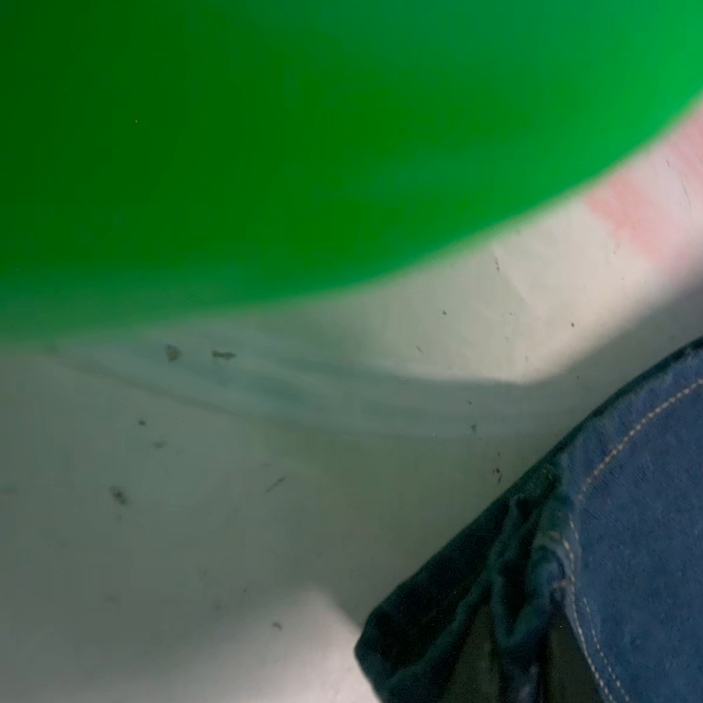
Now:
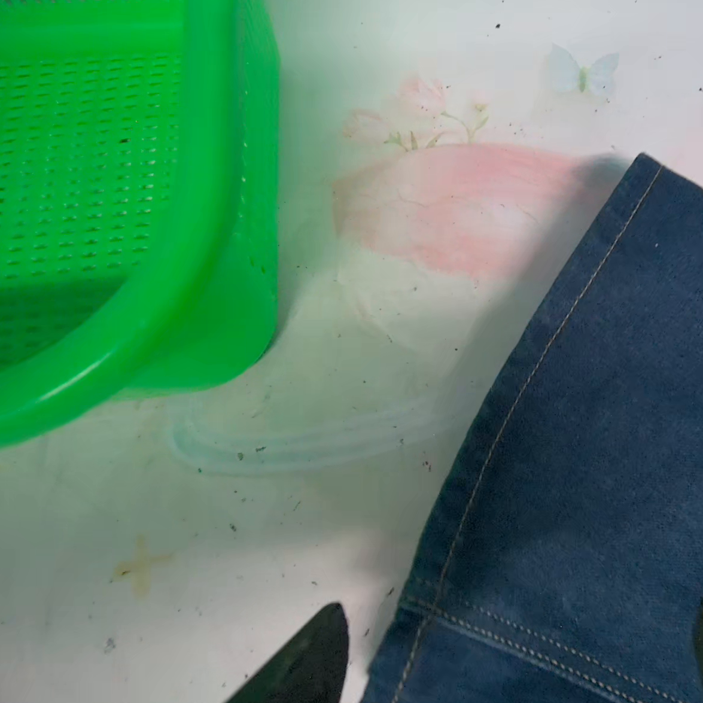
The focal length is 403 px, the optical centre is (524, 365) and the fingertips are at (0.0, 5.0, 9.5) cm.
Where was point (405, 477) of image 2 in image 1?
[462, 483]
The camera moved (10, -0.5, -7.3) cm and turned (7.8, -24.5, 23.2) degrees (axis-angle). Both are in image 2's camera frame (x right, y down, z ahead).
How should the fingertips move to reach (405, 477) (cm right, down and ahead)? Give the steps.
Match in image 1: (462, 483)
Lens distortion: small
With the camera's turn undone = (462, 483) rotated by (-7.8, 24.5, -23.2) degrees = (705, 533)
Shift in x = 705 - 405 = 300 px
Pixels from centre = 705 - 524 = 181 px
Depth = (focal length * move right - pixels from centre * move ahead) / shift = (403 * 10 - 181 * (-7.3)) / 300 = (4030 - (-1321.3)) / 300 = 5351.3 / 300 = 17.8 cm
Right of the camera ≈ -5.2 cm
Down from the camera ≈ 4.6 cm
Offset = (right, down, depth) - fingertips = (-5.2, 4.6, 17.8) - (0.0, 5.0, 9.5) = (-5.2, -0.4, 8.3) cm
Between the fingers? no
